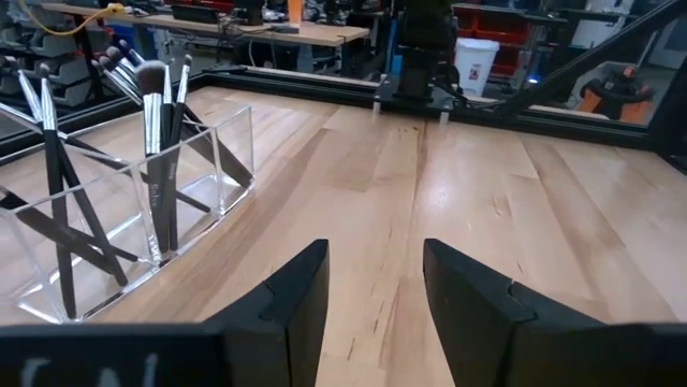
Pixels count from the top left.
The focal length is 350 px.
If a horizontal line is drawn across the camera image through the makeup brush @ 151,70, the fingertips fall below it.
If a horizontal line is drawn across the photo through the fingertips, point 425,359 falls below it.
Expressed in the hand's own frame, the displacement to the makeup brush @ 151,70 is 152 millimeters left, 56 millimeters up and 170 millimeters forward.
